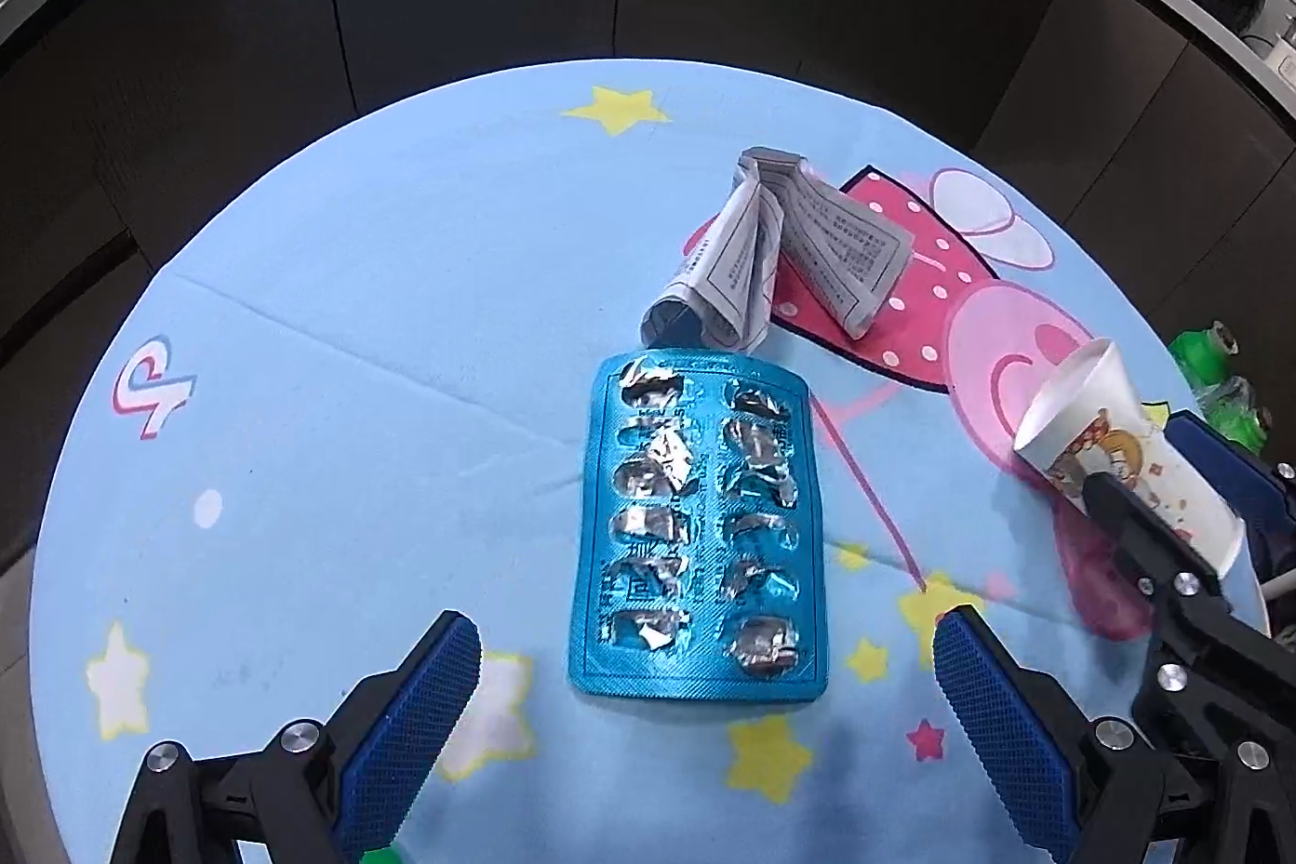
[INFO] the teal emptied blister pack grip opening: 6.6 cm
[INFO] the folded printed leaflet distance to camera: 17.2 cm
[INFO] distance from camera to the cup: 14.6 cm
[INFO] distance between the cup near (1089, 424) and the teal emptied blister pack near (699, 536): 12.2 cm
